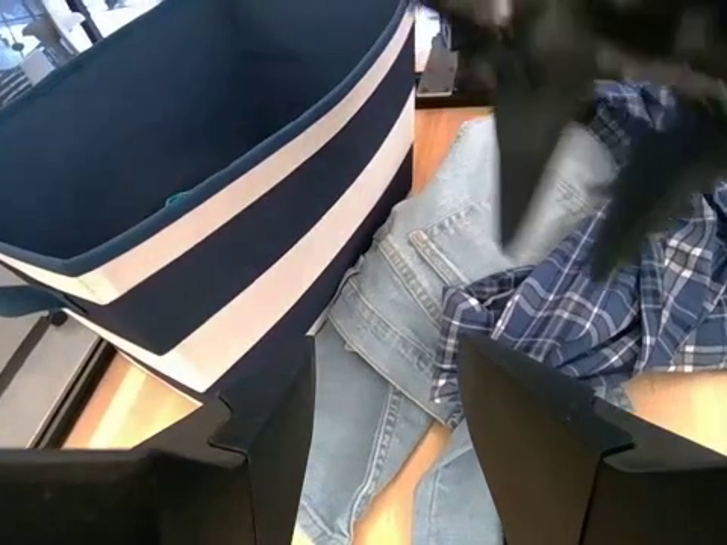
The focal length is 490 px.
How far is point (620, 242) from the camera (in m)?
0.222
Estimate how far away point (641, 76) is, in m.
0.178
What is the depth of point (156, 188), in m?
0.550
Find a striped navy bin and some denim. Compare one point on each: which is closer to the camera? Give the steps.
Striped navy bin: pixel (258, 196), depth: about 32.1 cm
Denim: pixel (433, 252), depth: about 44.2 cm
Comparison: 32.1 < 44.2
Closer to the camera: striped navy bin
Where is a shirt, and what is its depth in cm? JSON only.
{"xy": [679, 317], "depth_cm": 36.6}
